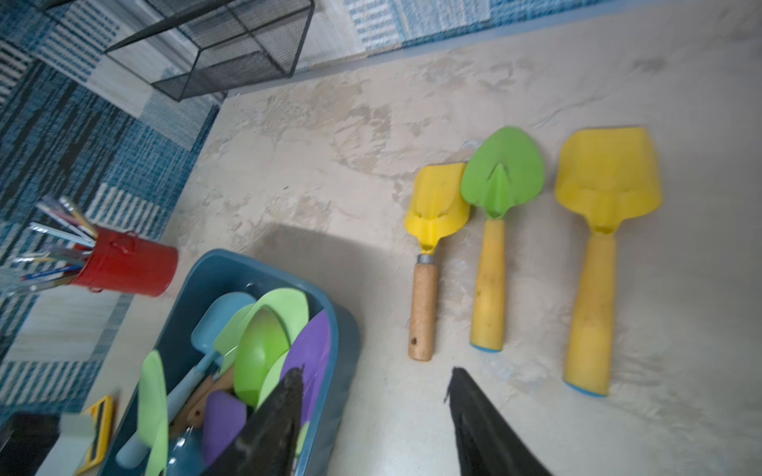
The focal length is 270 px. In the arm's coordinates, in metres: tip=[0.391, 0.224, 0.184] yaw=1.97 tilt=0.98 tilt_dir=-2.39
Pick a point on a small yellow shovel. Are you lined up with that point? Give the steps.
Small yellow shovel: pixel (424, 288)
Where the gripper would land, going straight down: (465, 377)
Error right in the picture ≈ -0.021 m
Error up in the picture ≈ 0.068 m
Picture right, in the arm's axes = (cos(yaw), sin(yaw)) = (cos(1.97), sin(1.97)) = (-0.389, 0.921)
Picture up, in the arm's axes = (-sin(yaw), cos(yaw)) = (-0.921, -0.389)
Move = error right · picture right + error up · picture up = -0.021 · (-0.389, 0.921) + 0.068 · (-0.921, -0.389) = (-0.054, -0.046) m
Target = tip + move = (0.391, 0.224) + (-0.054, -0.046) = (0.337, 0.178) m
Distance to move = √((-0.054)² + (-0.046)²) = 0.071 m
Lined up (within 0.02 m)? 0.071 ≥ 0.02, so no
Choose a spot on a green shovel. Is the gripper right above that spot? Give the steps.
Green shovel: pixel (501, 173)
Where the gripper would land, going straight down: (465, 377)
Error right in the picture ≈ 0.058 m
Error up in the picture ≈ 0.159 m
Picture right, in the arm's axes = (cos(yaw), sin(yaw)) = (cos(1.97), sin(1.97)) = (-0.389, 0.921)
Picture up, in the arm's axes = (-sin(yaw), cos(yaw)) = (-0.921, -0.389)
Move = error right · picture right + error up · picture up = 0.058 · (-0.389, 0.921) + 0.159 · (-0.921, -0.389) = (-0.169, -0.008) m
Target = tip + move = (0.391, 0.224) + (-0.169, -0.008) = (0.222, 0.216) m
Distance to move = √((-0.169)² + (-0.008)²) = 0.169 m
Lined up (within 0.02 m)? 0.169 ≥ 0.02, so no
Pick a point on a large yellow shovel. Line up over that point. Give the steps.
Large yellow shovel: pixel (605, 177)
Where the gripper would land, going straight down: (465, 377)
Error right in the picture ≈ 0.129 m
Error up in the picture ≈ 0.132 m
Picture right, in the arm's axes = (cos(yaw), sin(yaw)) = (cos(1.97), sin(1.97)) = (-0.389, 0.921)
Picture up, in the arm's axes = (-sin(yaw), cos(yaw)) = (-0.921, -0.389)
Move = error right · picture right + error up · picture up = 0.129 · (-0.389, 0.921) + 0.132 · (-0.921, -0.389) = (-0.172, 0.067) m
Target = tip + move = (0.391, 0.224) + (-0.172, 0.067) = (0.219, 0.291) m
Distance to move = √((-0.172)² + 0.067²) = 0.185 m
Lined up before the move (within 0.02 m)? 0.185 ≥ 0.02, so no
